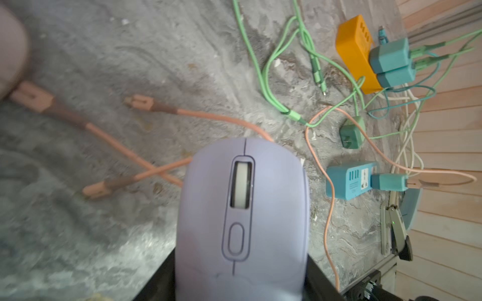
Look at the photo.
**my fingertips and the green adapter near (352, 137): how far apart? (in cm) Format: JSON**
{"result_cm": 28.8}

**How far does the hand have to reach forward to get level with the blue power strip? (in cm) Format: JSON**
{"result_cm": 16.2}

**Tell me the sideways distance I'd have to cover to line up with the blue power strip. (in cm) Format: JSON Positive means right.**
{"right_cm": 18.1}

